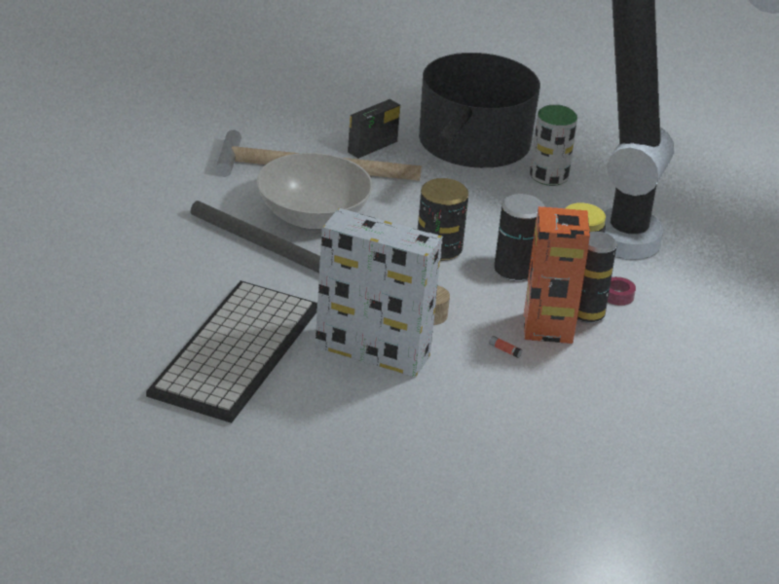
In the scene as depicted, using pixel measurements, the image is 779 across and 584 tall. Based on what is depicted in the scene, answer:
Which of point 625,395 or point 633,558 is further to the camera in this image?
point 625,395

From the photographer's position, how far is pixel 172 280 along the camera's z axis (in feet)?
9.194

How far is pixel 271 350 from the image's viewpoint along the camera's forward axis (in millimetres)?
2647

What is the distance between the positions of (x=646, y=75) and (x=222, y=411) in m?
0.821

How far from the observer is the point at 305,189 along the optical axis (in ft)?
9.914

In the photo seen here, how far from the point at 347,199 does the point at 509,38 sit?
0.701 metres

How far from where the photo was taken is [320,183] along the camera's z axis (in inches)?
119.15

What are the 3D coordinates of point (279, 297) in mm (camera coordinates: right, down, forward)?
(-161, 8, 2757)

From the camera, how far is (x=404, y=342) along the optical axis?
8.601 feet

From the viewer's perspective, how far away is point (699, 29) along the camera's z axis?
3.633 m

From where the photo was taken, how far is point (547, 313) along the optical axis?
2.713 meters

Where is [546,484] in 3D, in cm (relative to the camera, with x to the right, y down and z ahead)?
(20.8, 25.5, 247.6)

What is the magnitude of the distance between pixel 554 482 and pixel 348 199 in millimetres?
716

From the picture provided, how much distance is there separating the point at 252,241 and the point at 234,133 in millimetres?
302

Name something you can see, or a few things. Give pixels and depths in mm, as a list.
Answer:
- box [556,274]: 2674 mm
- can [597,277]: 2737 mm

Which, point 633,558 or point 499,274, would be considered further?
point 499,274

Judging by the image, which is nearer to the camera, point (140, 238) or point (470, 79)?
point (140, 238)

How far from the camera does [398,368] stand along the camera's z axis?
104.33 inches
